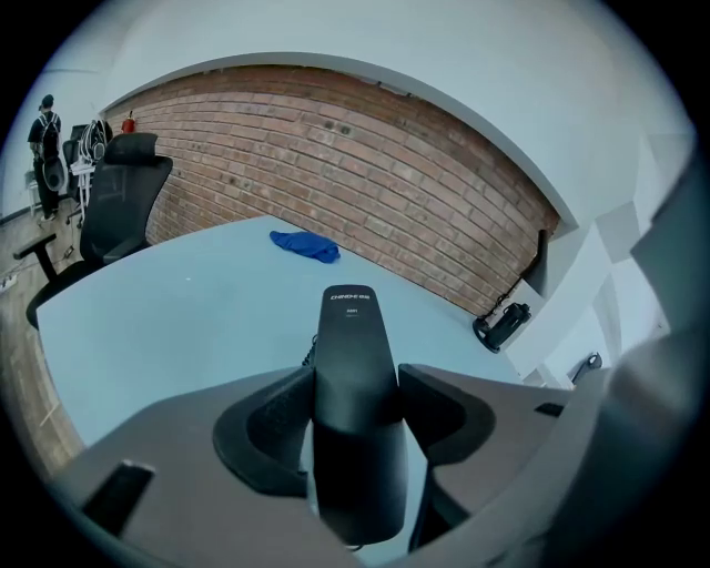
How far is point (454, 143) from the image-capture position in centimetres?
47.2

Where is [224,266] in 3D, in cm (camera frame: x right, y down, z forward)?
(-28.0, -3.3, 30.6)

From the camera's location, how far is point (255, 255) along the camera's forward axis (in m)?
0.387

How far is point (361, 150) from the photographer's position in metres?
0.535

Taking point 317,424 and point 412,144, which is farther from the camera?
point 412,144

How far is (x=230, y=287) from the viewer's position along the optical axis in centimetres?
27.1

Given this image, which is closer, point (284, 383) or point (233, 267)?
point (284, 383)

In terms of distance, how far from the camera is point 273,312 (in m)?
0.277

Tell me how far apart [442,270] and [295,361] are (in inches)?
27.10

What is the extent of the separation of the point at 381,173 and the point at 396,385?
0.676 metres

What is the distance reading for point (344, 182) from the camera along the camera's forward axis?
596mm

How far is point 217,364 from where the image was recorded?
6.45 inches

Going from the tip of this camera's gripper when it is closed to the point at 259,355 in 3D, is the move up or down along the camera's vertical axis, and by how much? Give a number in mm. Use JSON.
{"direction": "down", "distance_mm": 49}

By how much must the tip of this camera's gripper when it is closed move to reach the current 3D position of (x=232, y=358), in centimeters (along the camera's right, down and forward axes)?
(-16.9, 4.8, 7.0)

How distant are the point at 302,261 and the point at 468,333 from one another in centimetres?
64.4

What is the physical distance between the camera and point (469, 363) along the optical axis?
394 mm

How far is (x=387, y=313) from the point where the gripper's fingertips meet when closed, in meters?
0.335

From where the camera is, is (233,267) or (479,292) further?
(479,292)

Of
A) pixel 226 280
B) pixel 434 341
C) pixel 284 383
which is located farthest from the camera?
pixel 434 341

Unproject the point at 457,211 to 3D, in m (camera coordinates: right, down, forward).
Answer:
(0.411, -0.285, 0.581)

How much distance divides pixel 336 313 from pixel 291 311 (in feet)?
0.723

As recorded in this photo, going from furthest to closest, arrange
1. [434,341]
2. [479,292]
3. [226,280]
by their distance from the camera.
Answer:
[479,292]
[434,341]
[226,280]

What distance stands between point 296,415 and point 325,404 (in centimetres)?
1.8

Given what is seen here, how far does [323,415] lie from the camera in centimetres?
7.5

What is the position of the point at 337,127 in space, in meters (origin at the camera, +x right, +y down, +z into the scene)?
(-0.066, -0.594, 0.502)

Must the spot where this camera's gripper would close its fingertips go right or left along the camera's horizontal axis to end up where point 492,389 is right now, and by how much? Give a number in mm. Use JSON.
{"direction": "right", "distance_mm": 41}

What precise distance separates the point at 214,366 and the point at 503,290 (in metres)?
1.069
